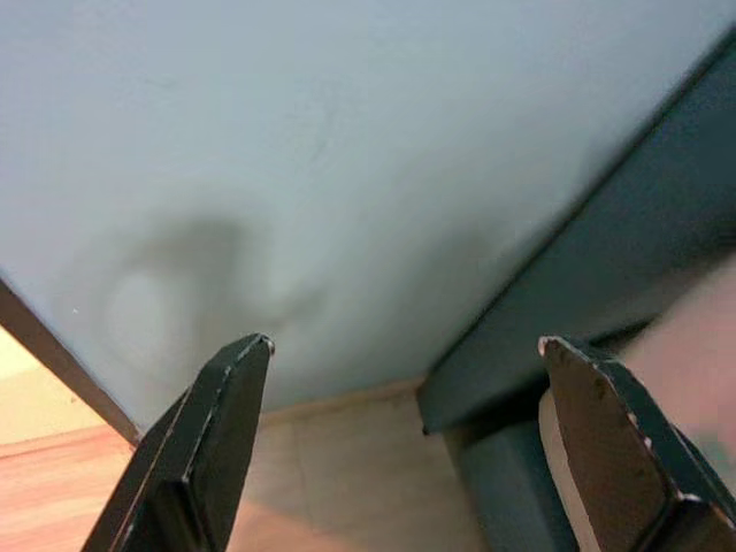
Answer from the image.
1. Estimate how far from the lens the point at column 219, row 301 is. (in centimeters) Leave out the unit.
44.2
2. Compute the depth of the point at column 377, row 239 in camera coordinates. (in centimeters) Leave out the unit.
42.9
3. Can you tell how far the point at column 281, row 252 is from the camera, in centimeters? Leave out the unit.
40.2
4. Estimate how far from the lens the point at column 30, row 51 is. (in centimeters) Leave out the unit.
21.3
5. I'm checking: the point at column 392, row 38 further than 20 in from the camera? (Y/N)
N
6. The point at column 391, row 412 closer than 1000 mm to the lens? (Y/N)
Y
